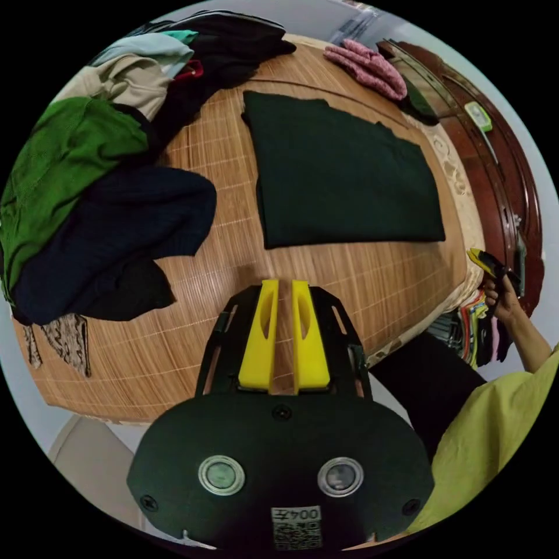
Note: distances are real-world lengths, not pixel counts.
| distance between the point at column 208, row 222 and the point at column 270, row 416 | 249 mm |
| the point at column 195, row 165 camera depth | 208 mm |
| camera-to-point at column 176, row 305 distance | 223 mm |
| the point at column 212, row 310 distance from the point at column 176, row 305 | 58 mm |
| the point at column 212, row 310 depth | 240 mm |
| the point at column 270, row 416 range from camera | 44 mm |
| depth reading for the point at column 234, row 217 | 238 mm |
